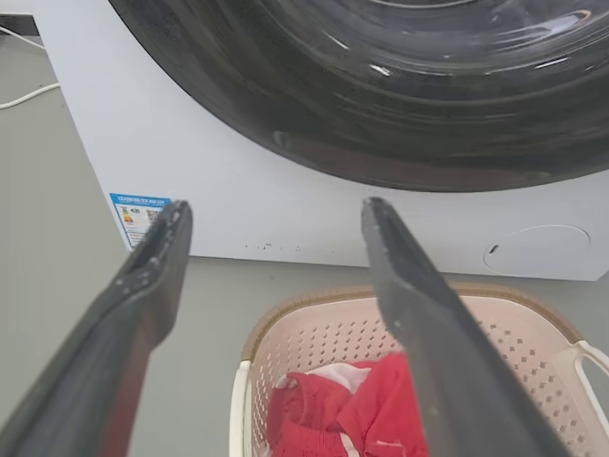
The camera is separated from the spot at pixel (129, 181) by forty-six centimetres.
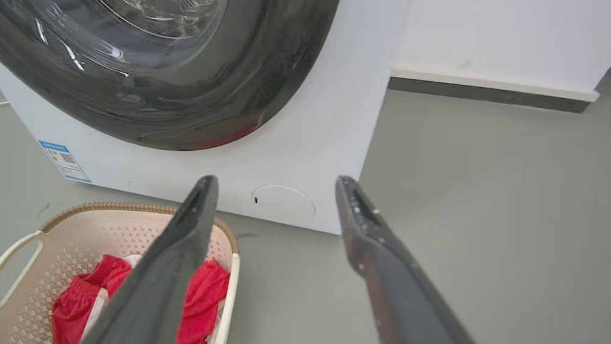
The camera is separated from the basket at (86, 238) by forty-six centimetres.
